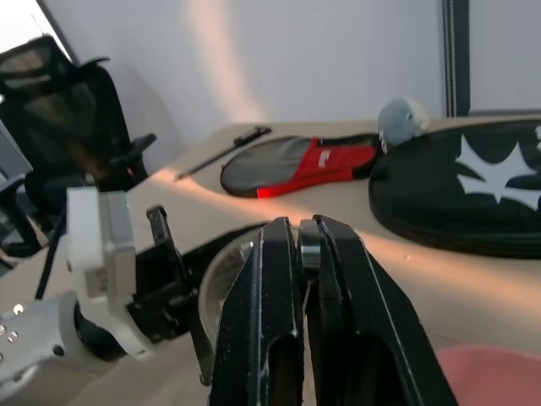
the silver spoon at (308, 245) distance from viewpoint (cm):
7.3
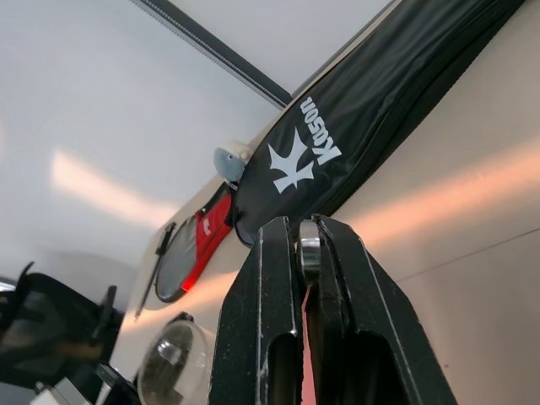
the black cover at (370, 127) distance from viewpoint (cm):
32.3
